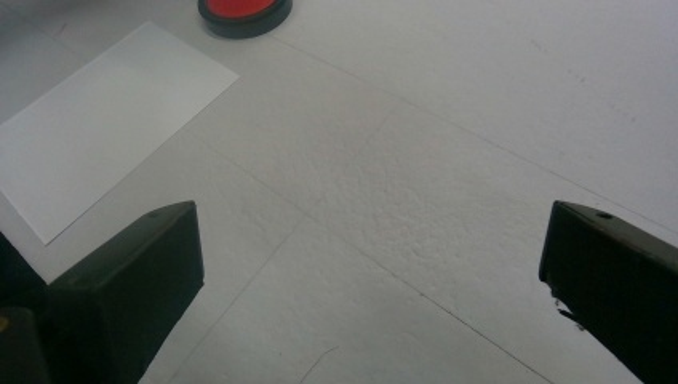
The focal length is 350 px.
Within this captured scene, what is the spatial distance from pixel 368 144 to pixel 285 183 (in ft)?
0.169

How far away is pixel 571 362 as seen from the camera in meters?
0.141

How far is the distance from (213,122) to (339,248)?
114 millimetres

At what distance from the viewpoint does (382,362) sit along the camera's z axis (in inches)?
5.80

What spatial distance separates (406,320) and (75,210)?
0.190 metres

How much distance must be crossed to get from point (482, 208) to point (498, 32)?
0.130 meters

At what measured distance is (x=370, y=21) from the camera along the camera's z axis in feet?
0.798

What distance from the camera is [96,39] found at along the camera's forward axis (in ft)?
0.859

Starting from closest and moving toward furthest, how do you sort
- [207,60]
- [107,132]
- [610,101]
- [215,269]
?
[215,269] < [610,101] < [107,132] < [207,60]

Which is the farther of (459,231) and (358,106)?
(358,106)

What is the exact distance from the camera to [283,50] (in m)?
0.238

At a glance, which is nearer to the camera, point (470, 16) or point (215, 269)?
point (215, 269)

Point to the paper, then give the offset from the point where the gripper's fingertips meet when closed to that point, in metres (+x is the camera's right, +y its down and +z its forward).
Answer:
(96,133), offset (-0.162, -0.046, 0.107)

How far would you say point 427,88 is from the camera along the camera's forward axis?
0.212 m

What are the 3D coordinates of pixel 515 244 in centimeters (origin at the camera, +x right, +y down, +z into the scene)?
(8.5, 2.5, 16.4)

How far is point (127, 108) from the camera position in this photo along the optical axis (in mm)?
227

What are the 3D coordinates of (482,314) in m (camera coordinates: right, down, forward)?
(0.064, 0.054, 0.152)

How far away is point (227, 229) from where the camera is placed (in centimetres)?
18.2
